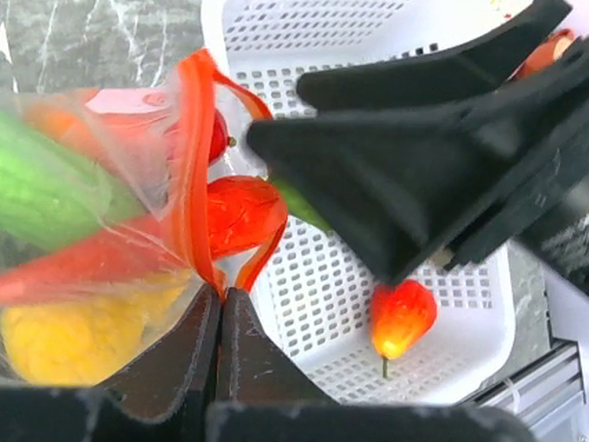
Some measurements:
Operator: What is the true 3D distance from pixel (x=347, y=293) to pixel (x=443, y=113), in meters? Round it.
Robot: 0.36 meters
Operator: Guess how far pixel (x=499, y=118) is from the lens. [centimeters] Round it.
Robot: I'd estimate 17 centimeters.
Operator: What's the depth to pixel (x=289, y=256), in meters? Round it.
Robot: Roughly 0.49 meters.
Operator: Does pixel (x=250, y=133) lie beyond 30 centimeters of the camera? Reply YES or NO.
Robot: NO
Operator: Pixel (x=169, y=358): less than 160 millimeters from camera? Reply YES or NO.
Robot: YES
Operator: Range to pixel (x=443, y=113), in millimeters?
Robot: It's roughly 177 millimeters from the lens.
